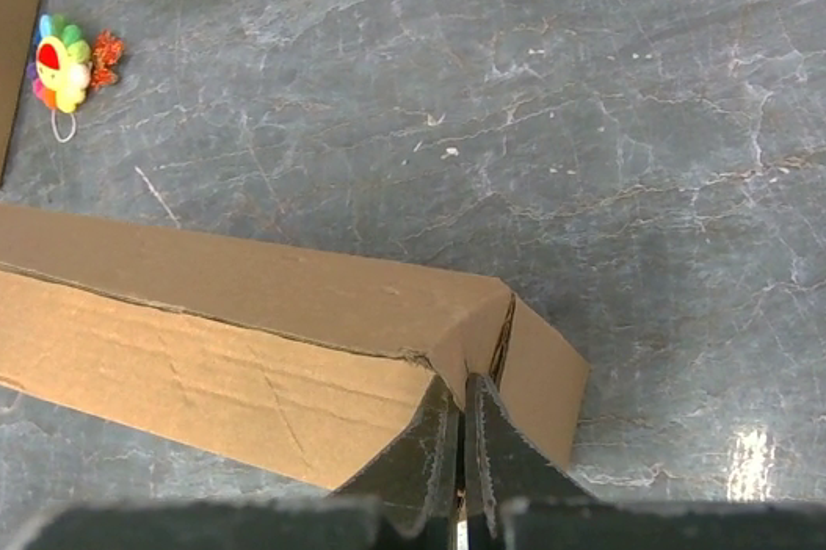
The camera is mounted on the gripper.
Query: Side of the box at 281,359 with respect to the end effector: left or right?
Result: left
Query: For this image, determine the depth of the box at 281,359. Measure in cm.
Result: 17.0 cm
